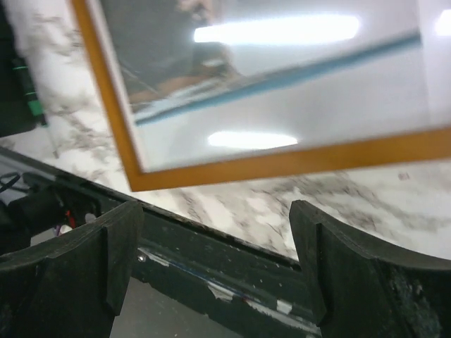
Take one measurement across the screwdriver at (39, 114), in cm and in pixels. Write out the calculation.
Real span ≈ 14.9 cm
Opposite edges: (15, 57), (57, 157)
Apparent span = sqrt((57 - 15)^2 + (157 - 57)^2) = 108 px
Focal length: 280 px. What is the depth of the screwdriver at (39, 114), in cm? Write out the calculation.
Depth = focal length * real span / apparent span = 280 * 14.9 / 108 = 38.6 cm
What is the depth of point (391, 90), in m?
0.189
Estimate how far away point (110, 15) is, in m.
0.290
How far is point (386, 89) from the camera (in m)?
0.190
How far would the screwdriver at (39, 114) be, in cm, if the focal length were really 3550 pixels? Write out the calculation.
Depth = focal length * real span / apparent span = 3550 * 14.9 / 108 = 489.8 cm
